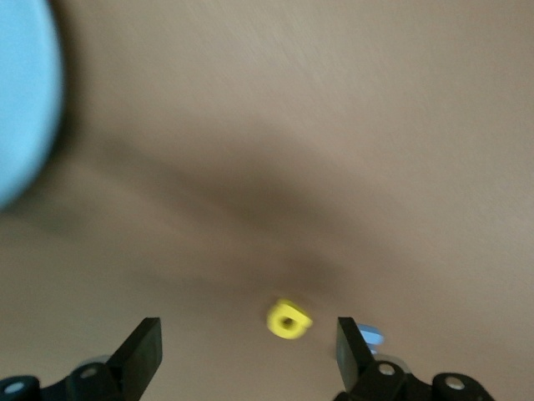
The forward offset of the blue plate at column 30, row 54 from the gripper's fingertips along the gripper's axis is 2.3 centimeters.
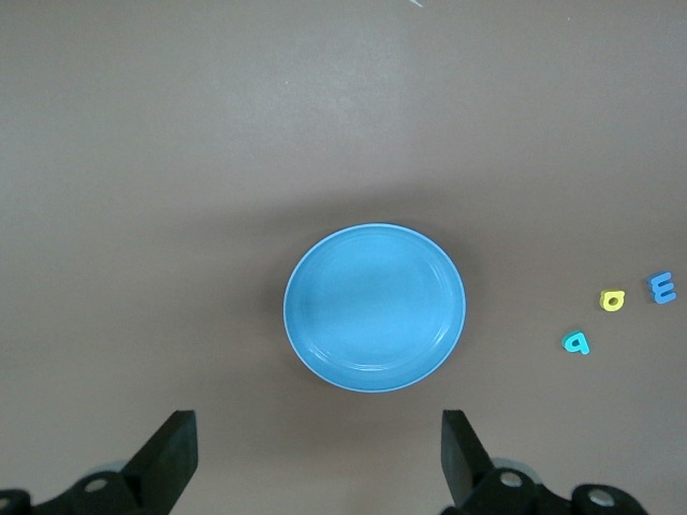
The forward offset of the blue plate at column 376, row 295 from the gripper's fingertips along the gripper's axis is 30.3 centimeters.
